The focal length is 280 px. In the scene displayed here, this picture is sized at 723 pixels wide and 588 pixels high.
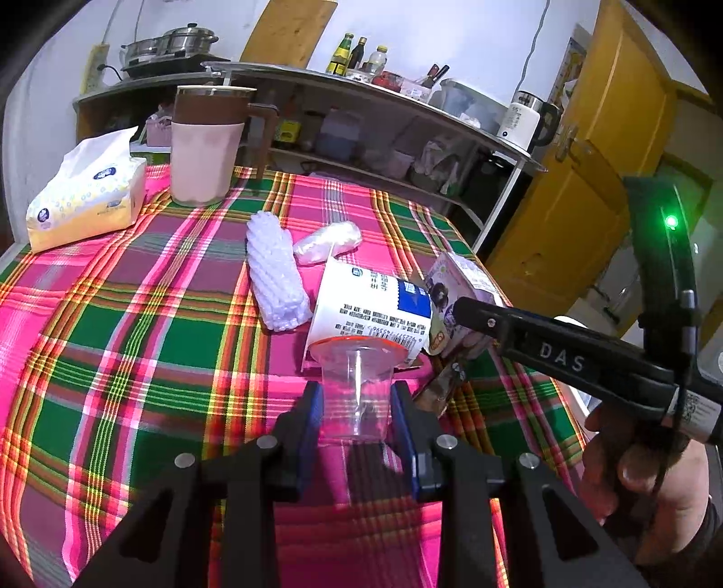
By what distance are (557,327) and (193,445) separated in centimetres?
16.7

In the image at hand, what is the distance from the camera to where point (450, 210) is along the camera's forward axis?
49.04 inches

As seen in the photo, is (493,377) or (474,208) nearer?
(493,377)

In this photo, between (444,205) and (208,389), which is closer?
(208,389)

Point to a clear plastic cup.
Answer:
[357,394]

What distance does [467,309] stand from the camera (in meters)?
0.162

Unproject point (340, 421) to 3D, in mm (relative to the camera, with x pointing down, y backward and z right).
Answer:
(44, -111, -7)

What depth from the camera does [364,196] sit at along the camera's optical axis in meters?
0.384

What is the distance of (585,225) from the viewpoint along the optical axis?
3.124 feet

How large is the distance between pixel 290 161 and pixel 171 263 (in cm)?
110.0

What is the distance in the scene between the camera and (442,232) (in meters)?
0.397

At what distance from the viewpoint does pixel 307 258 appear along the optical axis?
0.224 m

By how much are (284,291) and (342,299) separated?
4.8 cm

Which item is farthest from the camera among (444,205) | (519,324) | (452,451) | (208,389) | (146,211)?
(444,205)

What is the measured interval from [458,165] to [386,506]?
123.6 cm

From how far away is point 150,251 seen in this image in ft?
0.596

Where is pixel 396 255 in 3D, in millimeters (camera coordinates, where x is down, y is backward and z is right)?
(-65, -293, 41)

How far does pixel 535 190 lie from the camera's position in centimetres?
83.6
